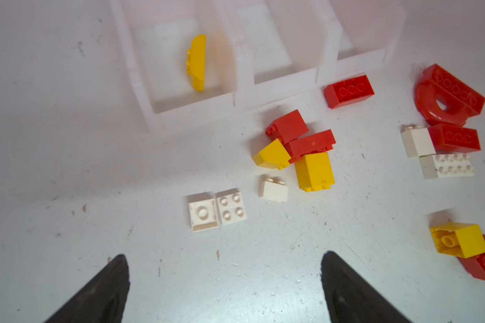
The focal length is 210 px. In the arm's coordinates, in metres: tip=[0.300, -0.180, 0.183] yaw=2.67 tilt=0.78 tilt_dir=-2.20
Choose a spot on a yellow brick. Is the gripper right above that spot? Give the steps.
Yellow brick: at (459, 239)
Going straight down, the gripper lands at: (198, 237)
Error right in the picture: about 0.331 m
Error up in the picture: about -0.006 m
Picture right, in the arm's axes = (cos(yaw), sin(yaw)) = (cos(2.67), sin(2.67)) = (-0.891, 0.454)
Picture up, in the arm's axes = (-sin(yaw), cos(yaw)) = (-0.454, -0.891)
Move = error right * picture right + error up * picture up = 0.331 * (-0.891, 0.454) + (-0.006) * (-0.454, -0.891) = (-0.292, 0.156) m
Goal = tip + move = (0.300, -0.180) + (-0.292, 0.156) = (0.008, -0.024) m
Length of the move = sqrt((-0.292)^2 + 0.156^2) = 0.331 m
Lined up (within 0.02 m)? 0.331 >= 0.02, so no
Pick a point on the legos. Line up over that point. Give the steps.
Legos: at (314, 172)
Going straight down, the gripper lands at: (198, 237)
Error right in the picture: about 0.140 m
Error up in the picture: about 0.071 m
Picture right, in the arm's axes = (cos(yaw), sin(yaw)) = (cos(2.67), sin(2.67)) = (-0.891, 0.454)
Picture up, in the arm's axes = (-sin(yaw), cos(yaw)) = (-0.454, -0.891)
Move = error right * picture right + error up * picture up = 0.140 * (-0.891, 0.454) + 0.071 * (-0.454, -0.891) = (-0.157, 0.000) m
Goal = tip + move = (0.300, -0.180) + (-0.157, 0.000) = (0.143, -0.180) m
Length of the move = sqrt((-0.157)^2 + 0.000^2) = 0.157 m
Lined up already (within 0.02 m)? 0.157 >= 0.02, so no
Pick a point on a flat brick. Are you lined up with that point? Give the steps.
Flat brick: at (348, 90)
Going straight down, the gripper lands at: (198, 237)
Error right in the picture: about 0.212 m
Error up in the picture: about 0.187 m
Picture right, in the arm's axes = (cos(yaw), sin(yaw)) = (cos(2.67), sin(2.67)) = (-0.891, 0.454)
Picture up, in the arm's axes = (-sin(yaw), cos(yaw)) = (-0.454, -0.891)
Move = error right * picture right + error up * picture up = 0.212 * (-0.891, 0.454) + 0.187 * (-0.454, -0.891) = (-0.274, -0.070) m
Goal = tip + move = (0.300, -0.180) + (-0.274, -0.070) = (0.026, -0.250) m
Length of the move = sqrt((-0.274)^2 + (-0.070)^2) = 0.283 m
Lined up (within 0.02 m)? 0.283 >= 0.02, so no
